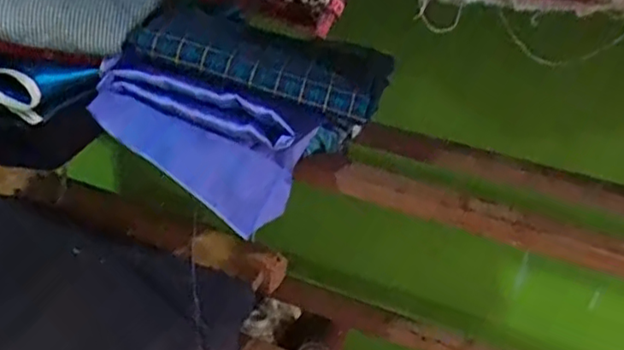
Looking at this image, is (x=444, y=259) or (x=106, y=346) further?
(x=444, y=259)

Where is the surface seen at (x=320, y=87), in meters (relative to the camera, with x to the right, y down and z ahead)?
(0.008, -0.078, 0.582)

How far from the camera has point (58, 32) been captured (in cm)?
63.3

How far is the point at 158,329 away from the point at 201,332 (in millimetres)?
45

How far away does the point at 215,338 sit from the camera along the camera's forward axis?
0.697m

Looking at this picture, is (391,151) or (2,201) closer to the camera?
(391,151)

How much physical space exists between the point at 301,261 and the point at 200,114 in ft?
1.832

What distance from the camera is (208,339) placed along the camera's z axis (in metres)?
0.687

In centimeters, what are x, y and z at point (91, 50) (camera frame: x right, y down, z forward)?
(-21.0, -11.8, 62.6)

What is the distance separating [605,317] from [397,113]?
1.394 ft

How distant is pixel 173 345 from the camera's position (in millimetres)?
668

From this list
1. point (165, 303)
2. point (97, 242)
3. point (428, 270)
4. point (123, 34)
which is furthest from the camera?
point (428, 270)

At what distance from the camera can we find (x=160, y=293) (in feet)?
2.445

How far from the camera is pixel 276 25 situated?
570 millimetres

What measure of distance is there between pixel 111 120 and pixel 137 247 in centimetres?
28.8

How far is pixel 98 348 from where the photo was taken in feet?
2.242

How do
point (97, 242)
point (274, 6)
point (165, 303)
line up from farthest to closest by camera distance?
point (97, 242) > point (165, 303) > point (274, 6)

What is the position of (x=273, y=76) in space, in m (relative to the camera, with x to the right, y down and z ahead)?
(-0.033, -0.086, 0.575)

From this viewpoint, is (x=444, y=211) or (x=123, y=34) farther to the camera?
(x=123, y=34)

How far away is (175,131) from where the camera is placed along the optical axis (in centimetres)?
57.0

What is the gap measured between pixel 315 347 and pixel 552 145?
1.397ft

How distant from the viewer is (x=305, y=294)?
34.25 inches

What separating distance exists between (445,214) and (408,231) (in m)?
0.324
